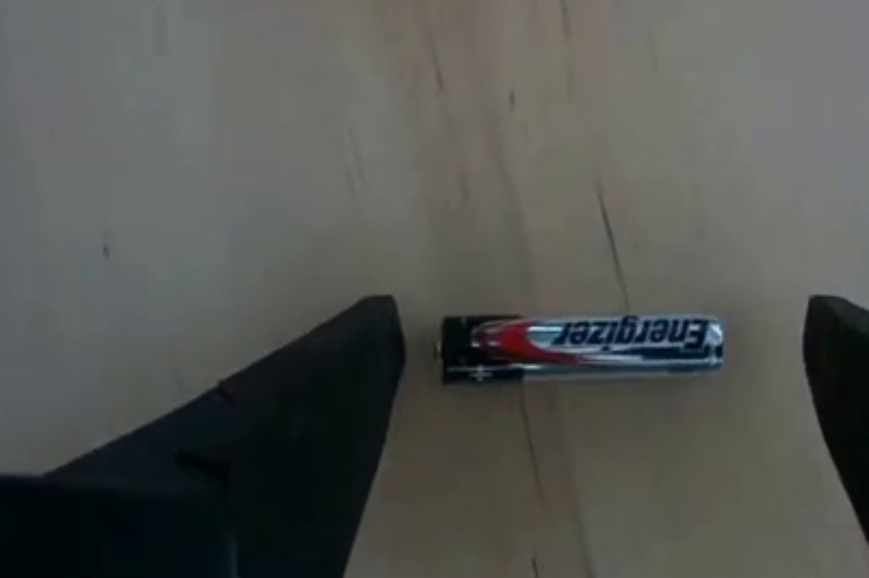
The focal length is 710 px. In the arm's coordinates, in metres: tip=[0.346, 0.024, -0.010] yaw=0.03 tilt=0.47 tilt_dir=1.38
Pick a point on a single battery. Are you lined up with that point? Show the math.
Single battery: pixel (581, 340)
Spot straight below the gripper: (587, 327)
Offset right in the image ≈ -0.001 m
Offset up in the image ≈ -0.002 m
Image right, in the arm's axes = (cos(yaw), sin(yaw)) = (cos(0.03), sin(0.03)) = (1.000, 0.030)
Image up, in the arm's axes = (-sin(yaw), cos(yaw)) = (-0.030, 1.000)
Move = offset right · image right + offset up · image up = -0.001 · (1.000, 0.030) + (-0.002) · (-0.030, 1.000) = (-0.001, -0.002) m
Target = tip + move = (0.346, 0.024) + (-0.001, -0.002) = (0.345, 0.022) m
Distance to move = √((-0.001)² + (-0.002)²) = 0.002 m
Lined up (within 0.02 m)? 0.002 < 0.02, so yes
